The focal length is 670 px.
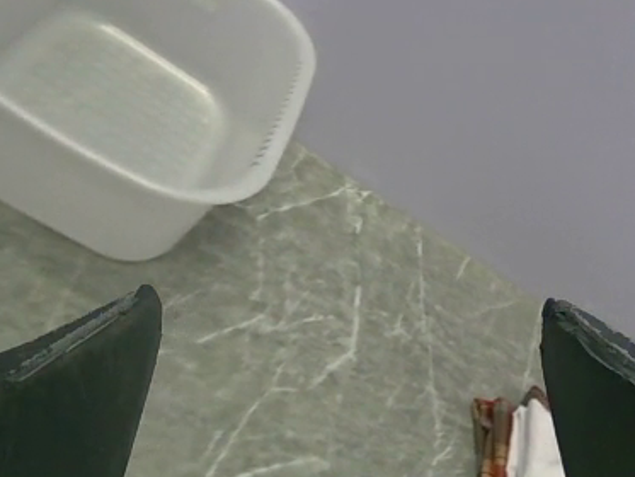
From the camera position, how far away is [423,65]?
2.509 feet

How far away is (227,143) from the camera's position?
763 mm

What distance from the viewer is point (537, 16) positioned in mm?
695

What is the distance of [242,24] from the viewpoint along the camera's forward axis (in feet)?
2.49

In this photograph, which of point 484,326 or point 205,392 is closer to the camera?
point 205,392

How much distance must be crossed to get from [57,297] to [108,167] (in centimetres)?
14.0

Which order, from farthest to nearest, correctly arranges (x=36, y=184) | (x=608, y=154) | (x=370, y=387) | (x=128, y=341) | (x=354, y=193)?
(x=354, y=193) → (x=608, y=154) → (x=370, y=387) → (x=36, y=184) → (x=128, y=341)

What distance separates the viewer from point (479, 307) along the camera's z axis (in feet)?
2.94

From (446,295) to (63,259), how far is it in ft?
1.57

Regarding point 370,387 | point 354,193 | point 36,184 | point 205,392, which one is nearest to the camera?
point 36,184

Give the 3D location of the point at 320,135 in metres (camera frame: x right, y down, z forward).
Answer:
(0.006, -0.133, 0.862)

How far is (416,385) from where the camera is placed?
2.461 feet

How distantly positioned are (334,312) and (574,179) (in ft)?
1.17

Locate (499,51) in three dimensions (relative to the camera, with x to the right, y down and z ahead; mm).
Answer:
(205, -210, 732)

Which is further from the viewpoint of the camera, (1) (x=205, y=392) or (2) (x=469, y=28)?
(2) (x=469, y=28)

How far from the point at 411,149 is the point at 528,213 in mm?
186

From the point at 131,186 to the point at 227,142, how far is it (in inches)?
10.17

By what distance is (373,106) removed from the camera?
0.82 metres

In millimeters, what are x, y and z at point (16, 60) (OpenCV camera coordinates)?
(-295, -175, 678)

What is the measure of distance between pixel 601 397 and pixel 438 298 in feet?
2.48

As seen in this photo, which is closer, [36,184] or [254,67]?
[36,184]

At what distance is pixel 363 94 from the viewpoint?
31.87 inches

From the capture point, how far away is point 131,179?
514 millimetres
